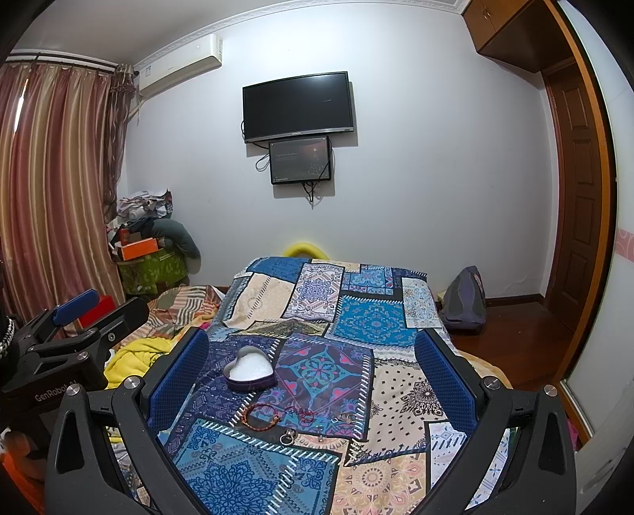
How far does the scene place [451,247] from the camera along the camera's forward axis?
4.981 feet

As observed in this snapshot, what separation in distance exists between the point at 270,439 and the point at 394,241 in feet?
4.896

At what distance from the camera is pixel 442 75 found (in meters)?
1.141

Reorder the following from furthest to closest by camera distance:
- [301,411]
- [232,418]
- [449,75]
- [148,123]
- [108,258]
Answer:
[148,123]
[108,258]
[449,75]
[301,411]
[232,418]

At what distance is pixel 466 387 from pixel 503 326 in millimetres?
1896

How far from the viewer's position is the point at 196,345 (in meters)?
0.094

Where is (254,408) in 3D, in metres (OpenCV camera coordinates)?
(-0.097, 0.257, 0.367)

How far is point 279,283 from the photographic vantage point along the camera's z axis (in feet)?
3.024

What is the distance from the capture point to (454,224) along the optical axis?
1.464 m

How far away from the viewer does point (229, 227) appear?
1.778 metres

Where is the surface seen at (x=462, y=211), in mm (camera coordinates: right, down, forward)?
(1056, -350, 1426)

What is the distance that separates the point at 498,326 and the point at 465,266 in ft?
1.730

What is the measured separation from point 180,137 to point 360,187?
1.498 m

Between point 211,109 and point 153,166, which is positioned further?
point 153,166

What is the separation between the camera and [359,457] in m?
0.271

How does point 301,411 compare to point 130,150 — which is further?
point 130,150

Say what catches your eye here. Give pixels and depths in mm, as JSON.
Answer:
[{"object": "heart-shaped tin", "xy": [250, 370], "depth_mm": 441}]

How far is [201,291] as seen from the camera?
122.6 centimetres
